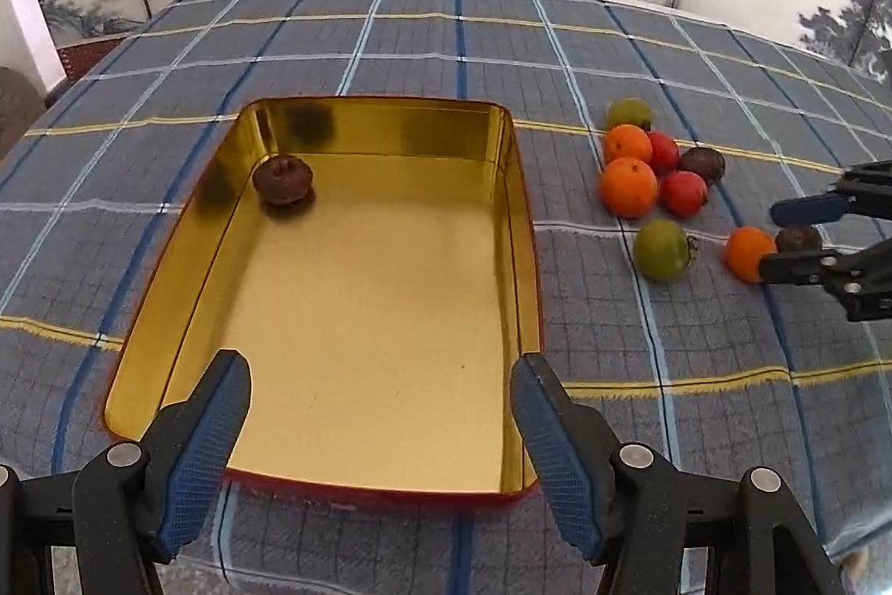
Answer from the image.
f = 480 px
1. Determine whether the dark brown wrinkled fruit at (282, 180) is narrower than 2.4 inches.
Yes
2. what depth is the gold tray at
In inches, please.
9.9 inches
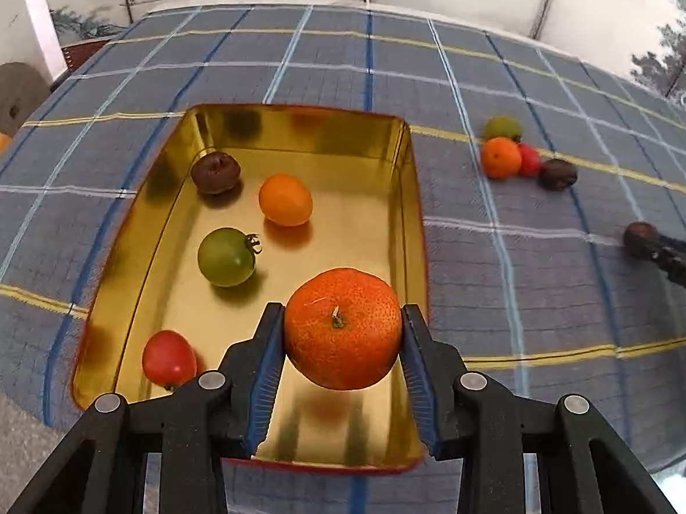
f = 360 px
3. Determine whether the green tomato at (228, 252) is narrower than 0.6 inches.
No
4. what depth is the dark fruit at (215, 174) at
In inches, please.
9.9 inches
